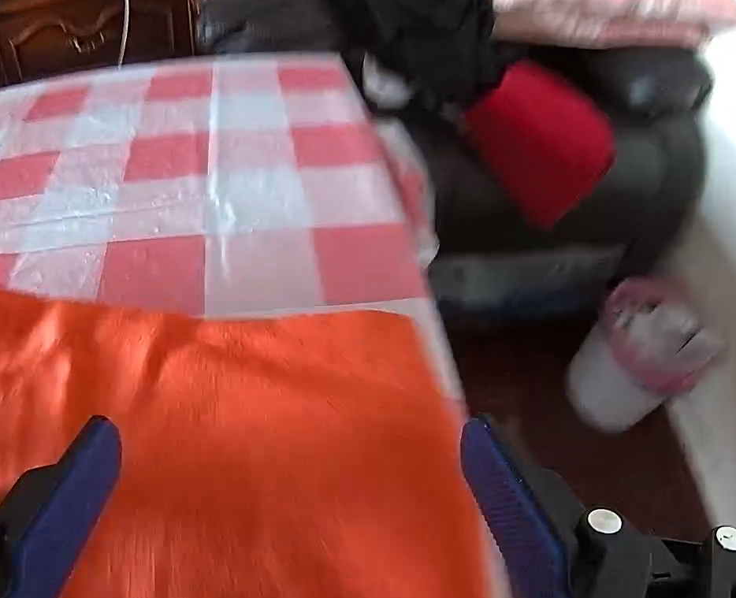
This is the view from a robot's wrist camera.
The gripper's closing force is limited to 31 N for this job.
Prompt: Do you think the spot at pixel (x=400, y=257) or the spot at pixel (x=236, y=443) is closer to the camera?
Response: the spot at pixel (x=236, y=443)

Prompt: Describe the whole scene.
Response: A gripper is held over a table in what looks like a living room, with a piece of fabric spread on top of a checked tablecloth. Beyond the table is a dark sofa with a red item and some black fabric on it. A bin stands on the floor to the right, and part of a wooden cabinet shows at the top left.

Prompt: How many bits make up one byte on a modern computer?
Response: Eight bits

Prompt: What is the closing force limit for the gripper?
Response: The closing force limit is 31 N.

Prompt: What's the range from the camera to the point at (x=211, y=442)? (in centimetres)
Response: 14.3 cm

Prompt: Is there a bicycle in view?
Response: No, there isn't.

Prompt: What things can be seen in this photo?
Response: There is a table with a checked cover, an orange cloth, a dark sofa with items on it, a waste bin, part of a wooden cabinet and two gripper jaws.

